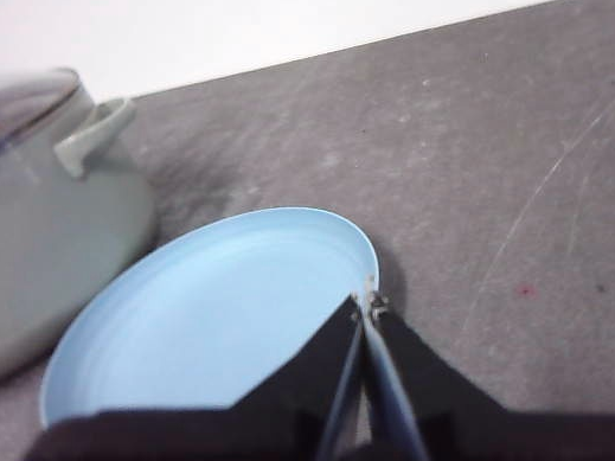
jaw tip to the plate at (203, 313) distance (cm):
23.5
